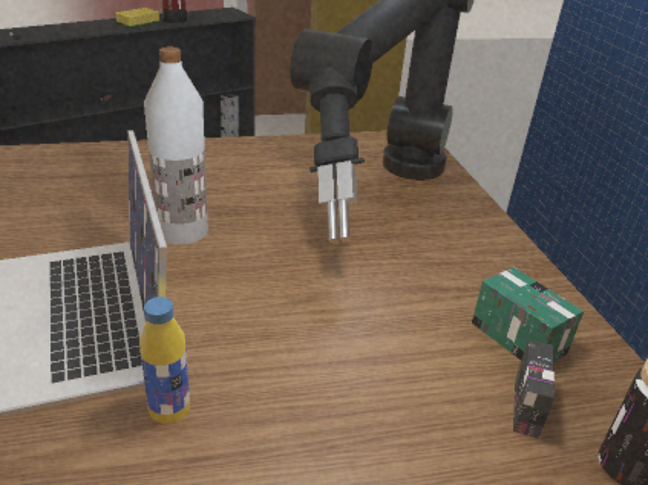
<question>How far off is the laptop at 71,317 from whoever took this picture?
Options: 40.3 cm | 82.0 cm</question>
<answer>82.0 cm</answer>
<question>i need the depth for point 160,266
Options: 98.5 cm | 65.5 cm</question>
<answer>65.5 cm</answer>
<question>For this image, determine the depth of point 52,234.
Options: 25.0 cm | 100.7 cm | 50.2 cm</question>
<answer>100.7 cm</answer>
